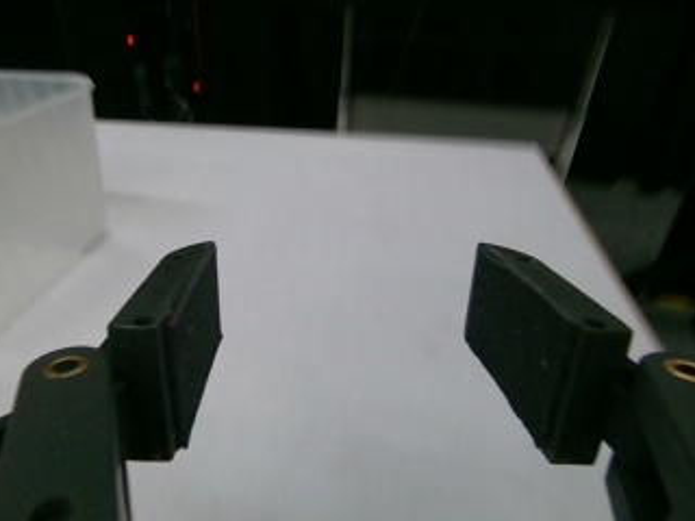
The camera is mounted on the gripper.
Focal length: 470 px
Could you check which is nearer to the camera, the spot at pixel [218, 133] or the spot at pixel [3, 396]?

The spot at pixel [3, 396].

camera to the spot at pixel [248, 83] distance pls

Roughly 67 inches.

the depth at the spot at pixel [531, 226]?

Roughly 12 inches.

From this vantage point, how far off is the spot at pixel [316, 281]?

Roughly 10 inches.

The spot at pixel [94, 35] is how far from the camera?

Roughly 54 inches.

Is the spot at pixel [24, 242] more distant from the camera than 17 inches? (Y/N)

N.

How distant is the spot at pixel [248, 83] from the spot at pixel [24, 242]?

Roughly 64 inches.

